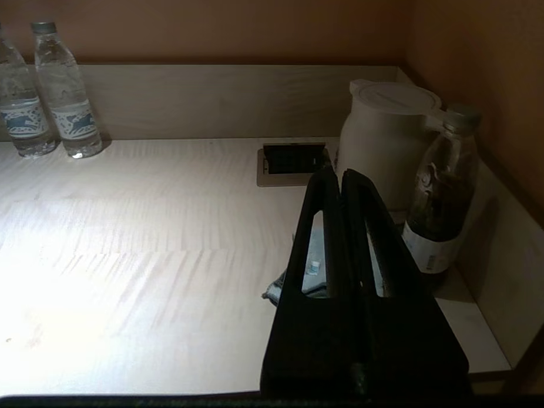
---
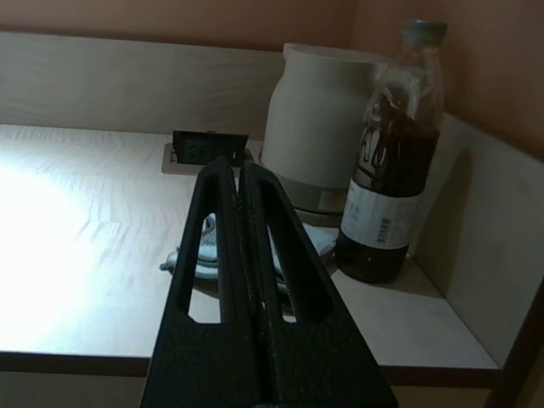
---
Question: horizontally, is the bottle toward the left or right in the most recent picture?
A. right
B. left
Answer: A. right

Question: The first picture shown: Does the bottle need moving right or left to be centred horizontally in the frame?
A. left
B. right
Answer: B. right

